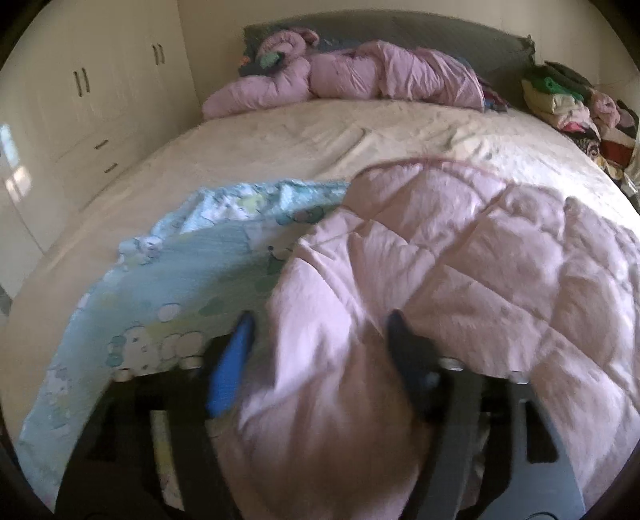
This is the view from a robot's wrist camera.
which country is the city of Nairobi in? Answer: Nairobi is in Kenya.
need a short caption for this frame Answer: Gripper over an unmade bed
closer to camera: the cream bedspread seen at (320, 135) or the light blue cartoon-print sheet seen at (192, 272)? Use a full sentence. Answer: Between the cream bedspread seen at (320, 135) and the light blue cartoon-print sheet seen at (192, 272), the one closer to the camera is the light blue cartoon-print sheet.
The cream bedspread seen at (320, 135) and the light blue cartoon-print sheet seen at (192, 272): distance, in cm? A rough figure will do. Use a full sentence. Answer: The distance from the cream bedspread seen at (320, 135) to the light blue cartoon-print sheet seen at (192, 272) is 48 cm.
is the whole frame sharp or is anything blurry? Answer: It's a bit soft overall, and the gripper in the foreground is blurred.
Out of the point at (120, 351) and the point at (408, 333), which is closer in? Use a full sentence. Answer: Between the point at (120, 351) and the point at (408, 333), the one that comes first in depth is the point at (408, 333).
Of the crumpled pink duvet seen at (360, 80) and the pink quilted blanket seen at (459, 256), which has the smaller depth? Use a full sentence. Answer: Comparing the crumpled pink duvet seen at (360, 80) with the pink quilted blanket seen at (459, 256), the nearer to the camera is the pink quilted blanket.
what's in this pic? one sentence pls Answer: A two-jaw gripper reaches over a bed with rumpled bedding on it, with pale cabinets to the left and a pile of folded fabric to the right.
